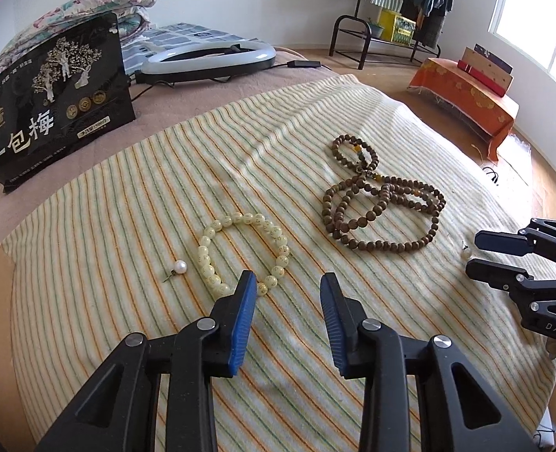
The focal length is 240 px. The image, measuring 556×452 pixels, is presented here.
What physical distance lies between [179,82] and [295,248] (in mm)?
327

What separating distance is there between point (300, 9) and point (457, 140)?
145.2cm

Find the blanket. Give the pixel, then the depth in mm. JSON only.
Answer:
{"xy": [128, 245], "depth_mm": 146}

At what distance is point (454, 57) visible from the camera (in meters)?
1.655

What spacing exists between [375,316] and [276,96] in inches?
10.57

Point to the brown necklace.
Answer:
[380, 201]

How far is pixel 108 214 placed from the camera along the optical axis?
0.518 feet

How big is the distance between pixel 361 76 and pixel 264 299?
1.630 m

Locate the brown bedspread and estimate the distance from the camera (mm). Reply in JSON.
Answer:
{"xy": [191, 95], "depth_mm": 280}

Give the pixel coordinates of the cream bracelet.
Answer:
(242,252)

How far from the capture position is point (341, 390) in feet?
0.351

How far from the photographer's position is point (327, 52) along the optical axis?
1585 millimetres

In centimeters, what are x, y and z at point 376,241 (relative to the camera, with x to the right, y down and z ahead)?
(6.9, 1.1, 15.9)

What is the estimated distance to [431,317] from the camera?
133 mm

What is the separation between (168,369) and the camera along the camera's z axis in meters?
0.065

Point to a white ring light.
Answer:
(207, 60)

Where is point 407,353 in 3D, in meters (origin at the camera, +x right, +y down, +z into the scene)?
(0.043, 0.043, 0.064)

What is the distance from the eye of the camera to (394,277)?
0.489ft

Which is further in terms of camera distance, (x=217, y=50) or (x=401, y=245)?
(x=217, y=50)

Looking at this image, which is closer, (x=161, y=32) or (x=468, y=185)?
(x=468, y=185)

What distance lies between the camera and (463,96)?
950 millimetres

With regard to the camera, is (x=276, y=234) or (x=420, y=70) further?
(x=420, y=70)
